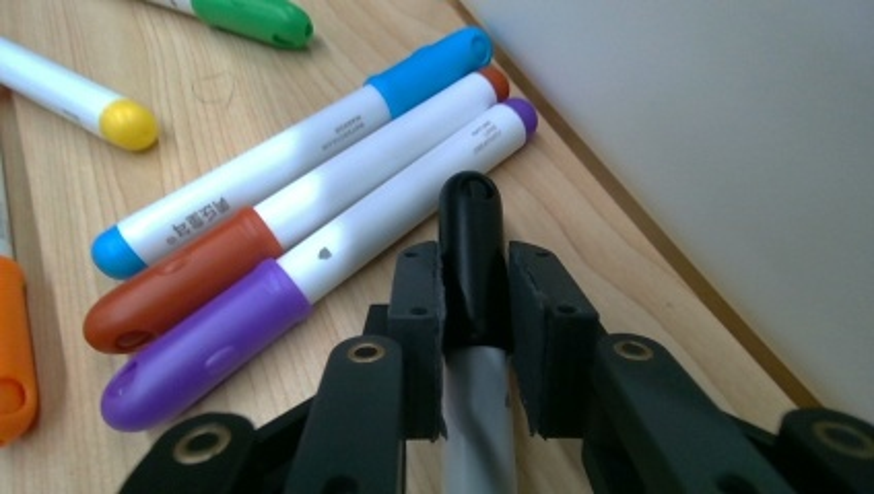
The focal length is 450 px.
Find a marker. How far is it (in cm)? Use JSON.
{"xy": [165, 225], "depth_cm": 11.5}
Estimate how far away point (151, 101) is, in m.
0.156
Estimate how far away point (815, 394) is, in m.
0.098
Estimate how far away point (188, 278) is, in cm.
10.7
